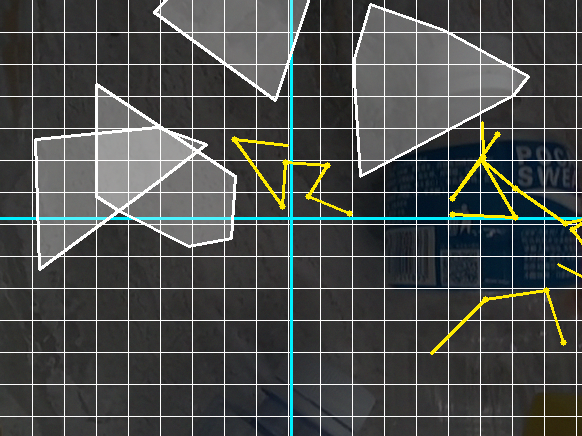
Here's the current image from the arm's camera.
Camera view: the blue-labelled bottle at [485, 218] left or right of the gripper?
right

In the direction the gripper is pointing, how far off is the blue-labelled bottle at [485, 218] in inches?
3.2 in

